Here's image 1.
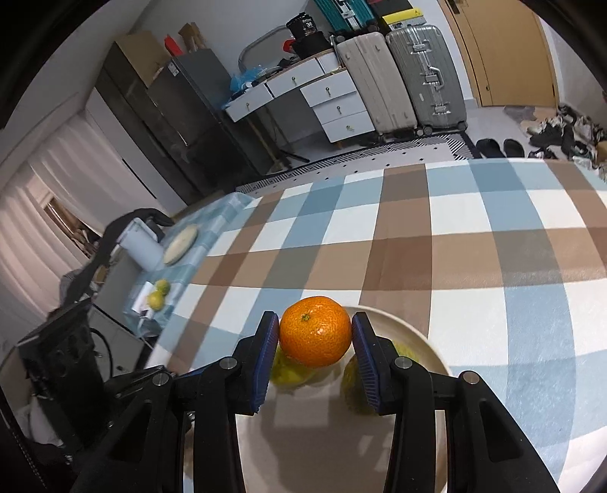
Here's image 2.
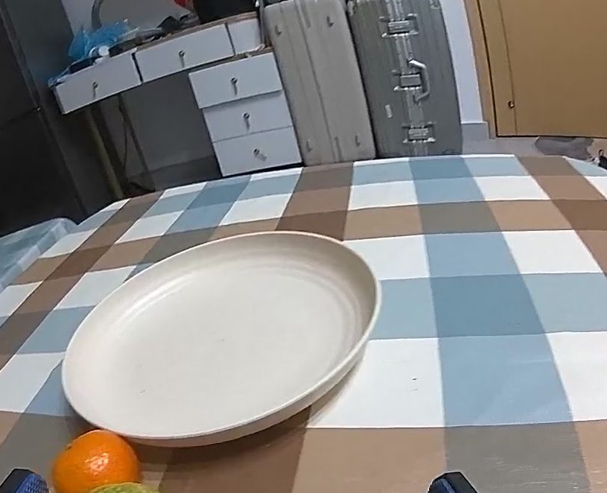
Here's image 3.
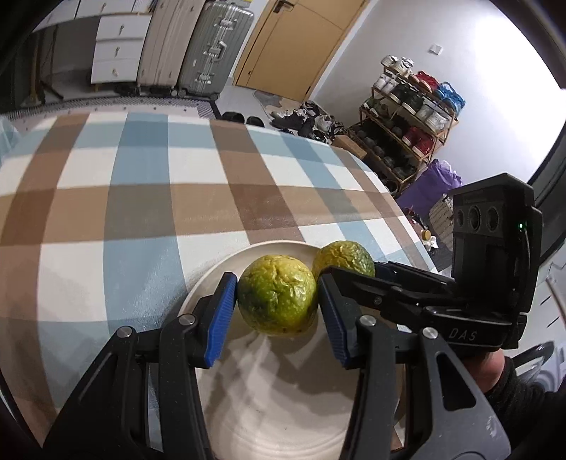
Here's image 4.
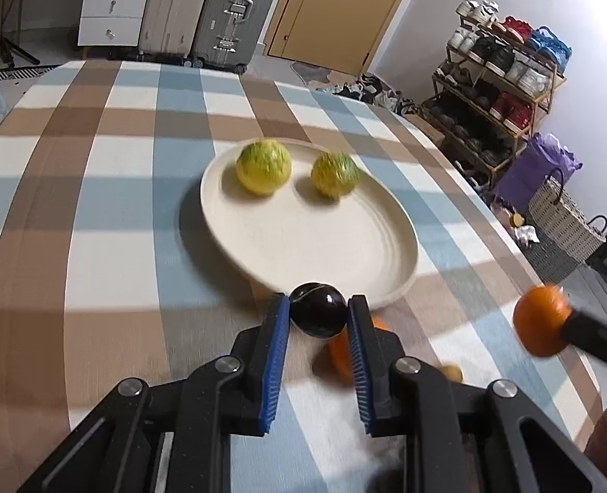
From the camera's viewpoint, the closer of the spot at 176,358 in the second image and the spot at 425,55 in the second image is the spot at 176,358 in the second image.
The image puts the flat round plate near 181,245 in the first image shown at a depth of eighty-three centimetres.
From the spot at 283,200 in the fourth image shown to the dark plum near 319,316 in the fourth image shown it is twenty-one centimetres.
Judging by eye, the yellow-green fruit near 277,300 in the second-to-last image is ten centimetres from the camera.
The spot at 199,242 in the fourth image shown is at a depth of twenty-six centimetres.
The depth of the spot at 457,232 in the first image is twenty-one centimetres.
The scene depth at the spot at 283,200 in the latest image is thirty-two centimetres.
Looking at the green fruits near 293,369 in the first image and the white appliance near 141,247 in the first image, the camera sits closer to the green fruits.
